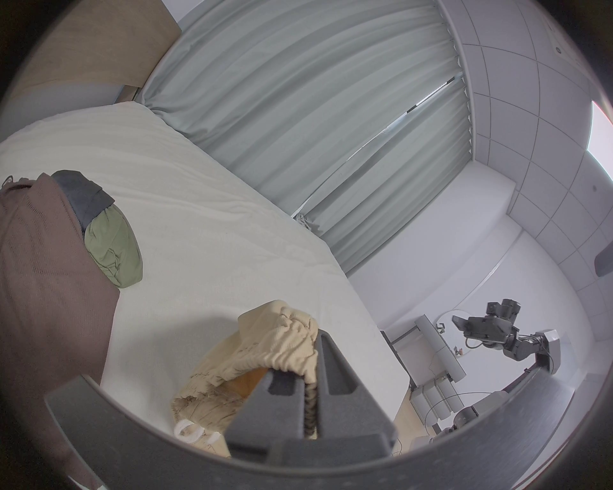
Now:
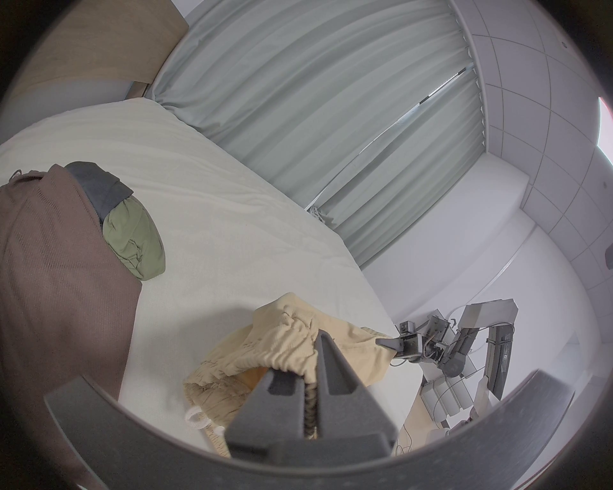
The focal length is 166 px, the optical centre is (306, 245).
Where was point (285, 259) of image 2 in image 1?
[266, 267]
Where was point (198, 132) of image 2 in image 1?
[185, 137]
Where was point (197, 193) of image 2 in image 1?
[179, 201]
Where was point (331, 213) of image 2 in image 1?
[317, 220]
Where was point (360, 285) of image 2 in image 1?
[345, 292]
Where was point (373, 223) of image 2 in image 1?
[360, 230]
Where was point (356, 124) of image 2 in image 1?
[343, 132]
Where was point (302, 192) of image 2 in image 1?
[289, 199]
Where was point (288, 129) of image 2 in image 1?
[275, 137]
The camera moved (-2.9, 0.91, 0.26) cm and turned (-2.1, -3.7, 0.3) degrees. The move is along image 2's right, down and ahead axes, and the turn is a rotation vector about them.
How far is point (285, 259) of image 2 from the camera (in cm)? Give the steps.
In image 1: (266, 267)
Lens distortion: small
With the camera's turn undone = (266, 267) rotated by (2.1, 3.7, -0.3) degrees = (277, 261)
Disparity in x = 277 − 285 = -8 px, too small to triangulate
Estimated depth ≈ 56.5 cm
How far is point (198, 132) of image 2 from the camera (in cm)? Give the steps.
In image 1: (185, 137)
Lens distortion: too large to triangulate
Estimated depth ≈ 75.9 cm
